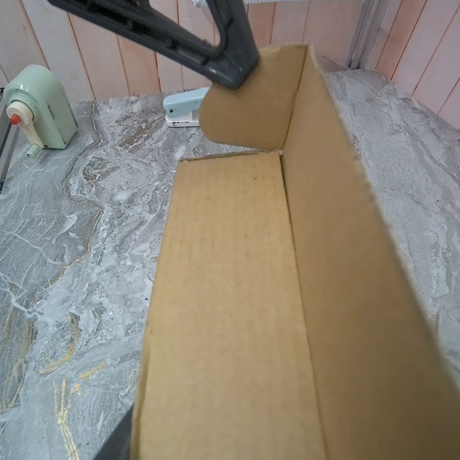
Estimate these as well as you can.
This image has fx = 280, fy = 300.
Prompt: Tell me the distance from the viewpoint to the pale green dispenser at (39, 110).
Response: 37.6 cm

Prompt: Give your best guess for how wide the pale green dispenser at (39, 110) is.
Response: 8.2 cm

